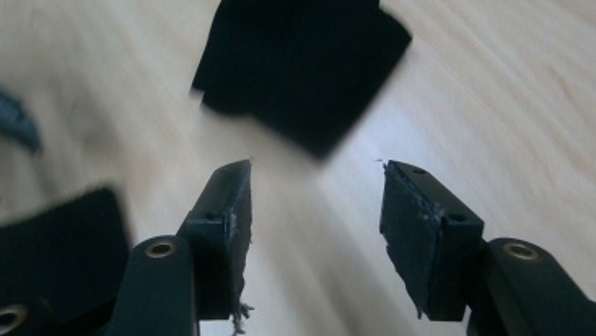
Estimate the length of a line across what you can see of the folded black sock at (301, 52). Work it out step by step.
Physical size ≈ 9.5 cm
Endpoints: (217, 13), (379, 88)
Size in pixels = sqrt((379 - 217)^2 + (88 - 13)^2) = 179 px
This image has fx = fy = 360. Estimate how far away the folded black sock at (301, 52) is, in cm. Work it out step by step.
Depth = focal length * physical size / size in pixels = 360 * 9.5 / 179 = 19.1 cm
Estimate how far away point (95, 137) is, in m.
0.197
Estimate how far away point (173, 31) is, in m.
0.224
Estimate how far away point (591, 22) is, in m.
0.192
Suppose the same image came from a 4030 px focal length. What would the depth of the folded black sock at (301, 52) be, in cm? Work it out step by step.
Depth = focal length * physical size / size in pixels = 4030 * 9.5 / 179 = 213.9 cm
